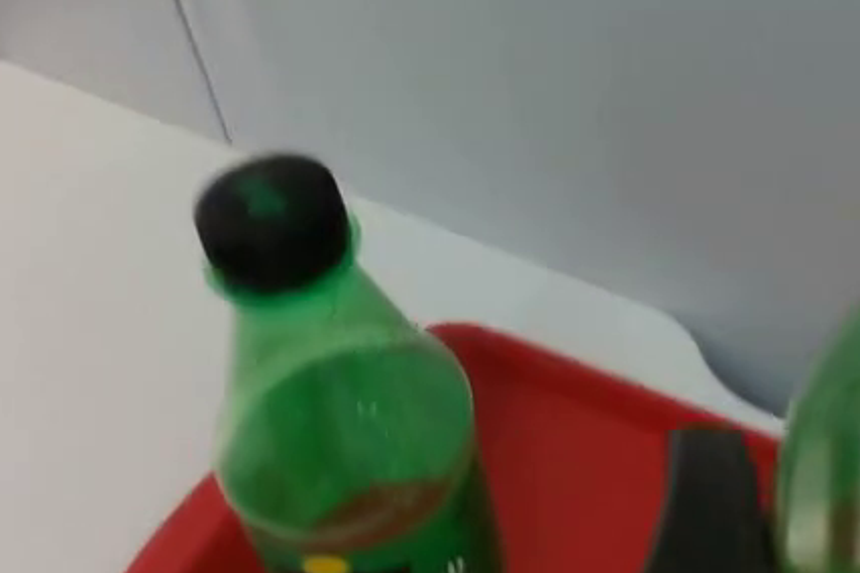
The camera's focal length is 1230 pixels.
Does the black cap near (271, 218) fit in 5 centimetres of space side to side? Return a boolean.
True

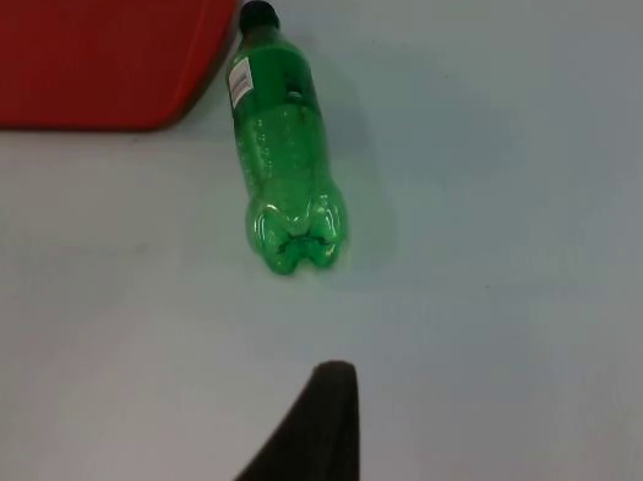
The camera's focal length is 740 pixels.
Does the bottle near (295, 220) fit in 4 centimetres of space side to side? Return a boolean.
False

